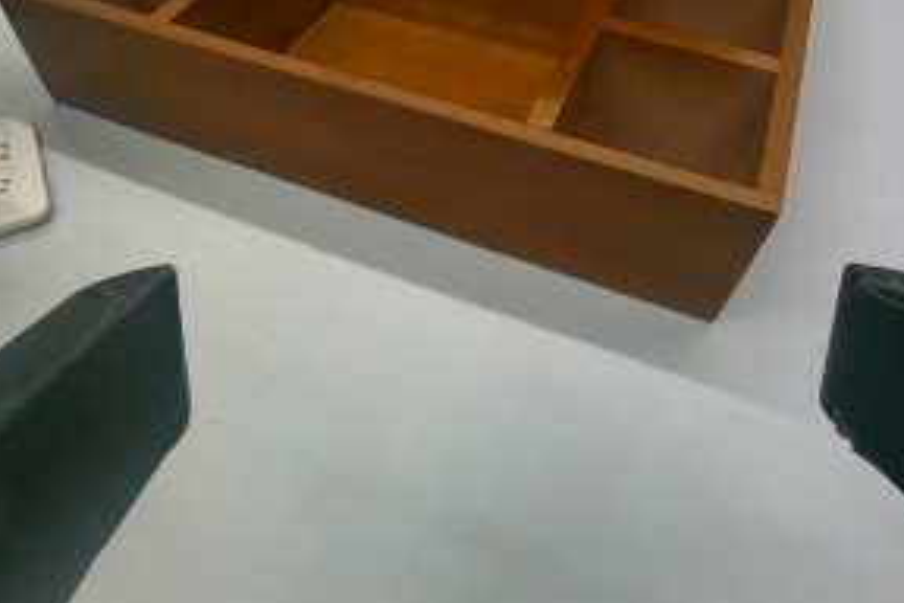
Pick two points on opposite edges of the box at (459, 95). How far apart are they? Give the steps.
True size ≈ 26.1 cm
Endpoints: (54, 95), (795, 95)
Size in pixels = 795 − 54 = 741 px
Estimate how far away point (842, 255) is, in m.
0.23
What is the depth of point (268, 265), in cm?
22.0
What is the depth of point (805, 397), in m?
0.19
